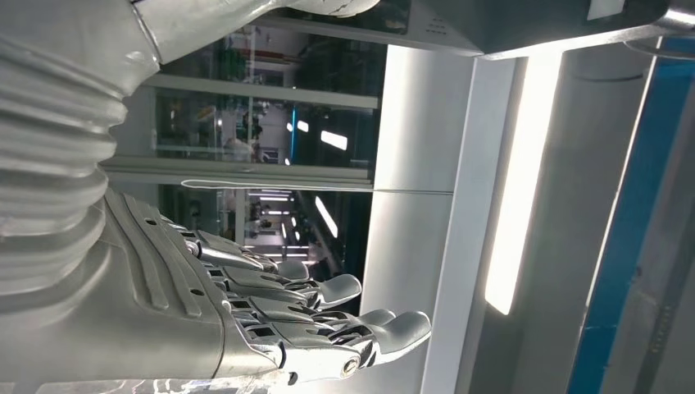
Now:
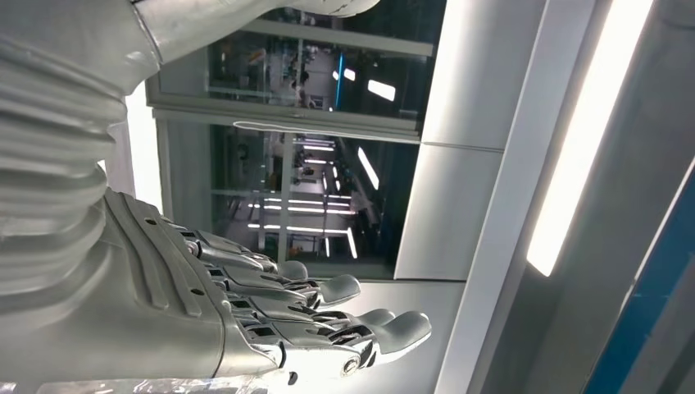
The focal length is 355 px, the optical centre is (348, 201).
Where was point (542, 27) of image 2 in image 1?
[475, 80]
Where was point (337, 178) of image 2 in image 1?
[296, 228]
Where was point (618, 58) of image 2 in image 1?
[541, 108]
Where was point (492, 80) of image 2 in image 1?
[435, 128]
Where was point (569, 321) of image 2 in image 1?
[533, 356]
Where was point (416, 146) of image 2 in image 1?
[370, 194]
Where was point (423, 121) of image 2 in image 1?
[374, 169]
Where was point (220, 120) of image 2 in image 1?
[169, 179]
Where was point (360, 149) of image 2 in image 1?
[317, 199]
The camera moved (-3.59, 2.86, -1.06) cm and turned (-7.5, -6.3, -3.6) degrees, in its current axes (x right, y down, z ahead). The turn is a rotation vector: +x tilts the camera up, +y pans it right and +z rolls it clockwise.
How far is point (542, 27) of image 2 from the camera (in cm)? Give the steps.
In image 1: (475, 80)
Lens distortion: small
With the camera's turn undone = (475, 80) rotated by (7.5, 6.3, 3.6) degrees = (540, 28)
Disparity in x = 540 − 542 = -2 px, too small to triangulate
Depth ≈ 301.1 cm
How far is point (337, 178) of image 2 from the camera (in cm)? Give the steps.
In image 1: (296, 228)
Lens distortion: small
With the camera's turn undone = (296, 228) rotated by (7.5, 6.3, 3.6) degrees = (335, 179)
Disparity in x = 335 − 337 = -2 px, too small to triangulate
Depth ≈ 358.5 cm
